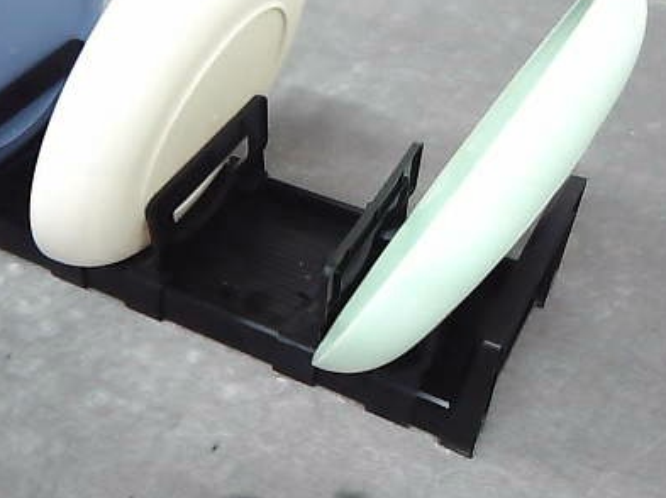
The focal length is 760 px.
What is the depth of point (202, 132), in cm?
36.2
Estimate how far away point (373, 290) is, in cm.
27.5
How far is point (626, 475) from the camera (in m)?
0.346
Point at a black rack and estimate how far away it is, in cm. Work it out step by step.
Location: (260, 266)
Edge pixels: (167, 318), (262, 99)
Span in the image = sqrt((262 - 167)^2 + (318 - 99)^2) = 239 px
Actual span ≈ 12.9 cm
Distance from the camera = focal length * actual span / span in the image = 760 * 12.9 / 239 = 41.0 cm
